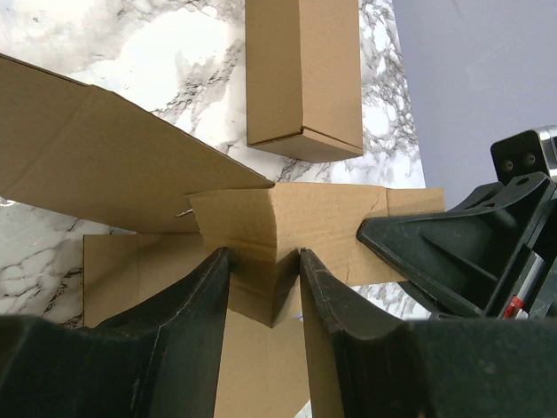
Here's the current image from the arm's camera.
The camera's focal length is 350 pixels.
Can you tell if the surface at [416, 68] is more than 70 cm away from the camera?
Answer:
No
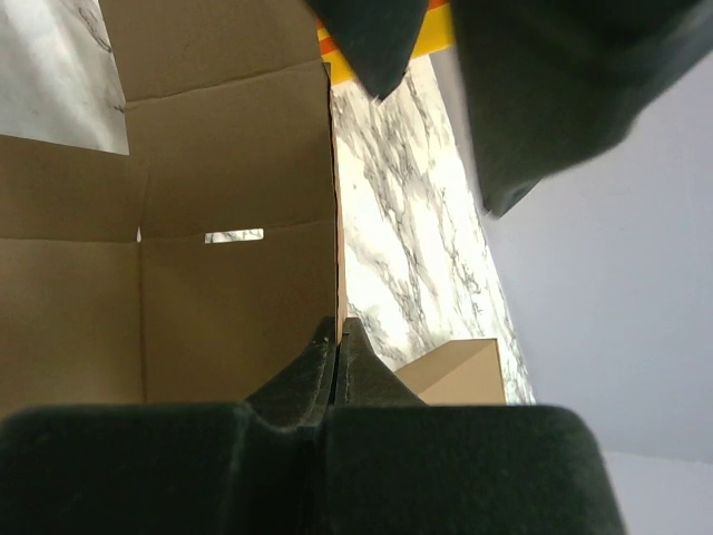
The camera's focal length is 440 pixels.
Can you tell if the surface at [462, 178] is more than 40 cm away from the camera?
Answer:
Yes
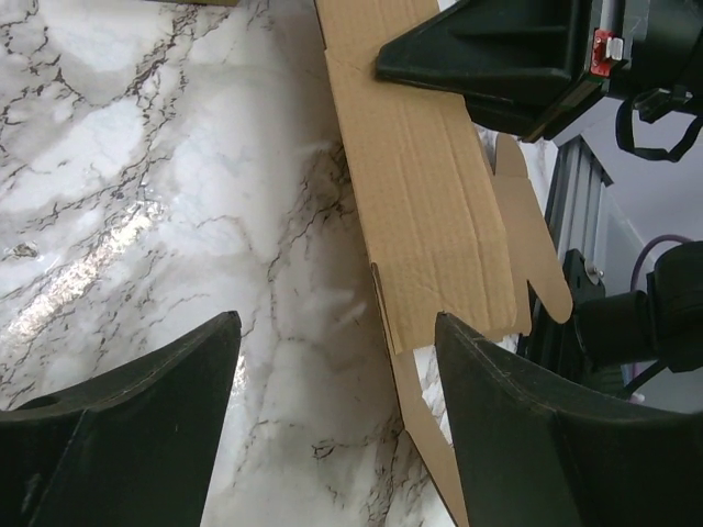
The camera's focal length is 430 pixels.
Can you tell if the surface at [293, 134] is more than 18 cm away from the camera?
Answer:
Yes
